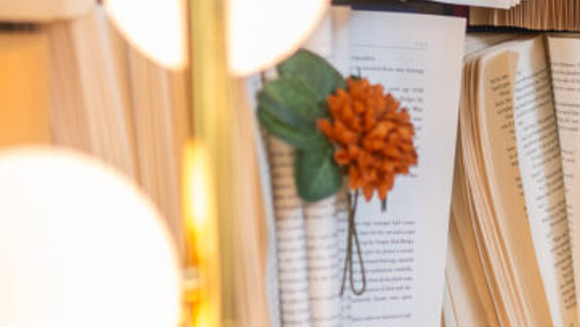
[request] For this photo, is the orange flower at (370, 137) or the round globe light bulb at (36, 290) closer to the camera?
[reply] the round globe light bulb
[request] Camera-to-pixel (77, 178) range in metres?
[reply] approximately 0.586 m
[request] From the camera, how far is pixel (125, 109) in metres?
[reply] approximately 0.784 m
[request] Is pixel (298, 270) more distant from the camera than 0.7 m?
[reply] yes
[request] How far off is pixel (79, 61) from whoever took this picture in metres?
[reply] approximately 0.764 m
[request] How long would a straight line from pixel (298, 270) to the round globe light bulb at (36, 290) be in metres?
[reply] approximately 0.299 m
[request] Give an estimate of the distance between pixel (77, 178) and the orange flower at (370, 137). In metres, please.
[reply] approximately 0.293 m
